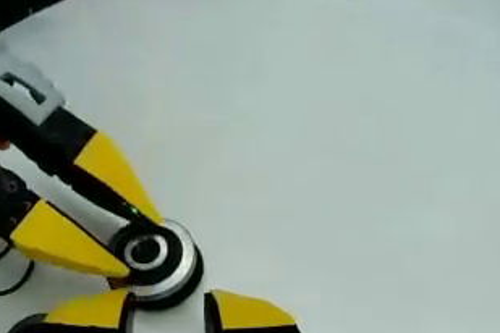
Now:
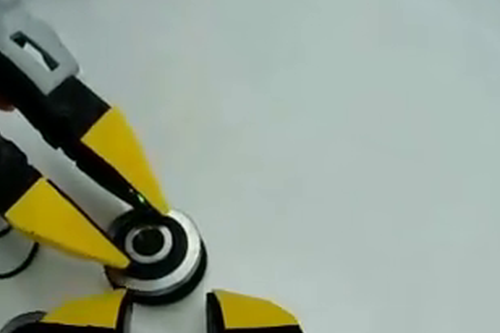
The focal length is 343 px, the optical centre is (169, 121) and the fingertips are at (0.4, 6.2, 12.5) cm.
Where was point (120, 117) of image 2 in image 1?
[108, 140]
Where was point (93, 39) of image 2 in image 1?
[72, 74]
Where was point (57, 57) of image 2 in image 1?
[44, 91]
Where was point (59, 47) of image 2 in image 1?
[44, 83]
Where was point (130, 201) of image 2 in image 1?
[125, 215]
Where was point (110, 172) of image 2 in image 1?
[105, 189]
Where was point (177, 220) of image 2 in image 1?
[170, 229]
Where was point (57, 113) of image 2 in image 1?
[50, 141]
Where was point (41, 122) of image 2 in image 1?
[35, 152]
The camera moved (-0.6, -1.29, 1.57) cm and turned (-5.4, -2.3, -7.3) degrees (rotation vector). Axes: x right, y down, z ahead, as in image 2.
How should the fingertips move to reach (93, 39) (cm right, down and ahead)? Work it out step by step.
In image 1: (72, 74)
Lens distortion: small
With the camera's turn undone = (72, 74) rotated by (5.4, 2.3, 7.3) degrees = (94, 30)
Shift in y = 30 - 39 = -9 px, too small to triangulate
Depth by eye ≈ 32.2 cm
Right of the camera ≈ -7.5 cm
Down from the camera ≈ -8.0 cm
From the fingertips = (right, down, depth) - fingertips = (-7.5, -8.0, 32.2) - (0.4, 6.2, 12.5) = (-7.9, -14.2, 19.7) cm
Is that point where the fingertips would close? no
